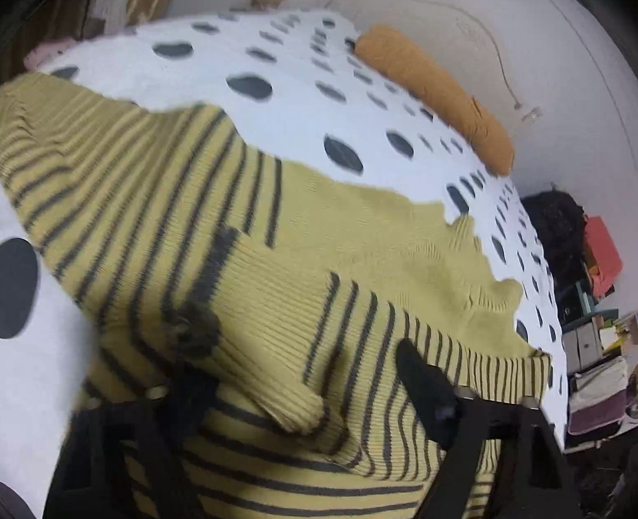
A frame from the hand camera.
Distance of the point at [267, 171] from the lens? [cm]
17

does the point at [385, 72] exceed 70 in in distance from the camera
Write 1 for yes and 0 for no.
0

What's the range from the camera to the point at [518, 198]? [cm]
103

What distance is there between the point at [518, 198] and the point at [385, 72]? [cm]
94

